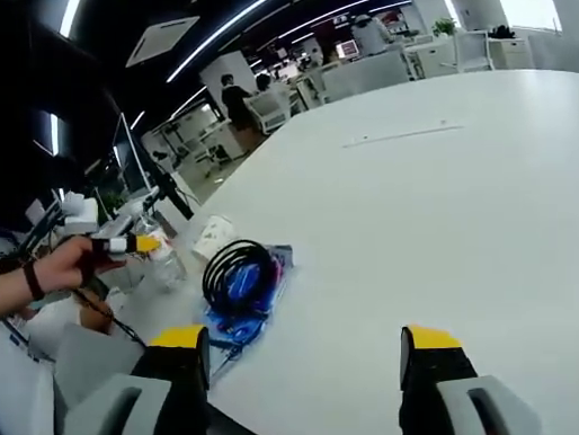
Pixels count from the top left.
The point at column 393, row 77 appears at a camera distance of 94.0 cm.
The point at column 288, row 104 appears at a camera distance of 306.2 cm.
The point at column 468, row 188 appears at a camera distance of 25.8 cm.
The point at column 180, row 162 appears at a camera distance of 457.2 cm.
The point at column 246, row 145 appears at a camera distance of 412.1 cm.
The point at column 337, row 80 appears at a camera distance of 108.9 cm.
